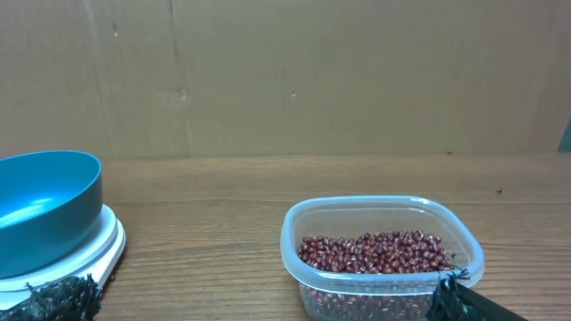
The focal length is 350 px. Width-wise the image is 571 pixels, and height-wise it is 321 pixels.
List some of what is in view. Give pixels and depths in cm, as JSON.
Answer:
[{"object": "plain cardboard-coloured wall", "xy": [353, 53], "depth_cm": 57.0}]

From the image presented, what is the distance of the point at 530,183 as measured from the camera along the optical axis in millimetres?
529

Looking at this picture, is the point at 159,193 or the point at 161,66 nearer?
the point at 159,193

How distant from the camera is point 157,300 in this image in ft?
1.06

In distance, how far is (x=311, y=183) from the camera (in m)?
0.54

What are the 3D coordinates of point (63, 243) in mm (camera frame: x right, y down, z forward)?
(-205, 77, 303)

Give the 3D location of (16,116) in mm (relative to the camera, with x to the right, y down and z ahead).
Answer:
(-496, -82, 606)

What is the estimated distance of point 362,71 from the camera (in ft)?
1.91

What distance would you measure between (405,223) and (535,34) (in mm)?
428

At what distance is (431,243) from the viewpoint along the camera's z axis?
0.32 m

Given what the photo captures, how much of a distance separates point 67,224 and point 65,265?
44mm

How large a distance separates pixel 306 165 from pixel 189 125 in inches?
8.71

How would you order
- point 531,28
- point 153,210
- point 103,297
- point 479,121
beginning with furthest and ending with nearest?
point 479,121 → point 531,28 → point 153,210 → point 103,297

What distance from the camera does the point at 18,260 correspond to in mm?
278

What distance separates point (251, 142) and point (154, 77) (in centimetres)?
20.2

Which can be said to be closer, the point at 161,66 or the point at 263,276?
the point at 263,276

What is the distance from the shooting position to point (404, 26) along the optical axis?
1.821 ft

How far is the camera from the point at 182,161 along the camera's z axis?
2.027 ft
